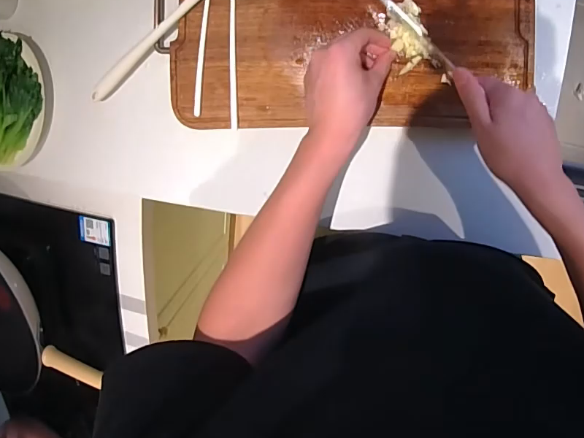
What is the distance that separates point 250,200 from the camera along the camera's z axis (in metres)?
0.572

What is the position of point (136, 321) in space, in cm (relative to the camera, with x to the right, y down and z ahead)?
(-28.9, 18.6, 78.0)

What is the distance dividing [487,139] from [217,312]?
0.952ft

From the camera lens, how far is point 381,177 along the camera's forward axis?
1.823 ft

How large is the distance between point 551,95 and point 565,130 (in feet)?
0.770

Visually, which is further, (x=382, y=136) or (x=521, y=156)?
(x=382, y=136)

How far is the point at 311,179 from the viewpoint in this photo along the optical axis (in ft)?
1.405

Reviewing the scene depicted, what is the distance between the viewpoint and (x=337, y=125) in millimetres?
423

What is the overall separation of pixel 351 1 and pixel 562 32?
26.9 centimetres

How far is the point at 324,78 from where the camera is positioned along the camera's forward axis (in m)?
0.426

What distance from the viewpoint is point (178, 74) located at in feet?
1.737

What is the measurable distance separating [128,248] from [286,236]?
0.425 meters

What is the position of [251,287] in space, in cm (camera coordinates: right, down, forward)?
(-3.8, 6.2, 41.1)

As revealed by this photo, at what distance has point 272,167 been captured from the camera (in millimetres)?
557

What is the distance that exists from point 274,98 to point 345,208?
6.58 inches

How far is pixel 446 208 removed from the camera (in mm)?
555

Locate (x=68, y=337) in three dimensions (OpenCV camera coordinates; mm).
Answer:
(-449, 230, 794)

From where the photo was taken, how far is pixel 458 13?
45.4 cm

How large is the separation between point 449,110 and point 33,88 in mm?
572
